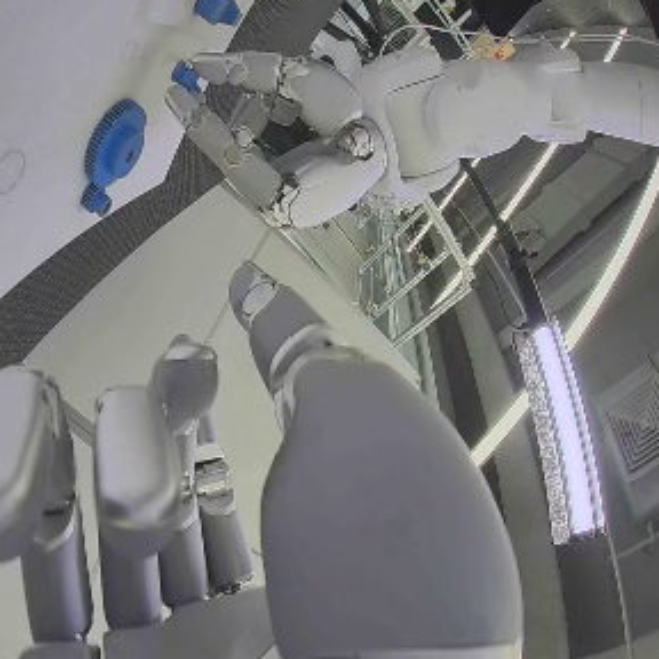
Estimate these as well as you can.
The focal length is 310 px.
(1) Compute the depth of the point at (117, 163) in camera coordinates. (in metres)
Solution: 0.198 m
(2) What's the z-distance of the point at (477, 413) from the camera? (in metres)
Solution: 2.230 m
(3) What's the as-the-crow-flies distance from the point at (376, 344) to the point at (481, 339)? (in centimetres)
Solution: 165.2 cm
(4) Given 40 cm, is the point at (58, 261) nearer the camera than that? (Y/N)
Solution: Y
